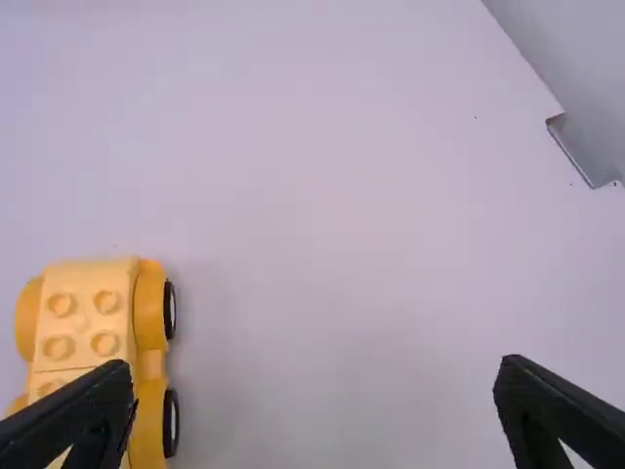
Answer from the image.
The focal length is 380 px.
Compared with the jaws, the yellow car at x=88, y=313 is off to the left.
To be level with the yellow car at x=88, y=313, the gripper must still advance 5 cm.
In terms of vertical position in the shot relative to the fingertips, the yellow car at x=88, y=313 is further up.
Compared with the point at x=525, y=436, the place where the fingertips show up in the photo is higher.
